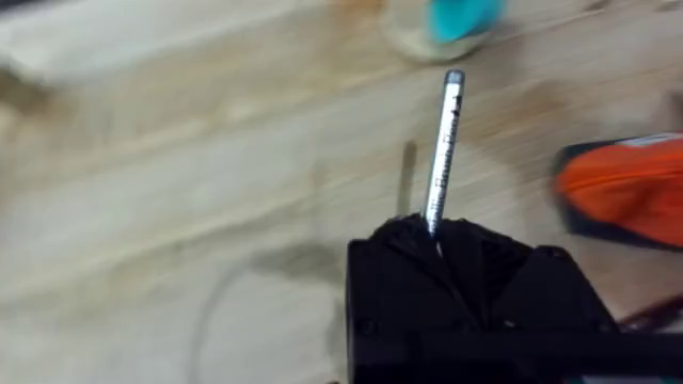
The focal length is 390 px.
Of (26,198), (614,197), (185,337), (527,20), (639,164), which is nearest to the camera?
(639,164)

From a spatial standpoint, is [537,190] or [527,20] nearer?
[537,190]

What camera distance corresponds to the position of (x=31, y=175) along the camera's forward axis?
1.169 ft

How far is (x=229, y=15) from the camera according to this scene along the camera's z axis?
38.6cm

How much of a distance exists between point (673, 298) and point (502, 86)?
0.736 ft

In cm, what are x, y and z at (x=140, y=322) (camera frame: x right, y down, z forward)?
(-16.5, 10.6, 32.4)

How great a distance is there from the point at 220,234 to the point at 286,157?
89 mm

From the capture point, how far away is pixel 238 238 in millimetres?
338

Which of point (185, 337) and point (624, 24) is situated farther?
point (624, 24)

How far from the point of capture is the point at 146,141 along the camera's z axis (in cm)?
36.0

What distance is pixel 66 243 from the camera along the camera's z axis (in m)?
0.342

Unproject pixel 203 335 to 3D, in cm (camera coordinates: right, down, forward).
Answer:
(-11.1, 11.5, 32.1)

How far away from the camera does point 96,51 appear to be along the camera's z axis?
38.2 cm

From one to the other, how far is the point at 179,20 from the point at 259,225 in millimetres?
224

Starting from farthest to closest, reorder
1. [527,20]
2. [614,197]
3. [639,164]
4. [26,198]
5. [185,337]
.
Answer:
[527,20] → [26,198] → [185,337] → [614,197] → [639,164]

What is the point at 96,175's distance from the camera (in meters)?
0.354

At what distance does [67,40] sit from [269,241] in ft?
0.950

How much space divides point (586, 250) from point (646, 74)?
180 mm

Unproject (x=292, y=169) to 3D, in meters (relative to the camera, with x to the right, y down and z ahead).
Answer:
(-0.041, -0.024, 0.350)

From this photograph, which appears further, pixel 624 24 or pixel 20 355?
pixel 624 24

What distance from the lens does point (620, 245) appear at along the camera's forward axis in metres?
0.327

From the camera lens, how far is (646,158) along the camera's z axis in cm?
25.7

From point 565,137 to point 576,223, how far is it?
0.079 metres
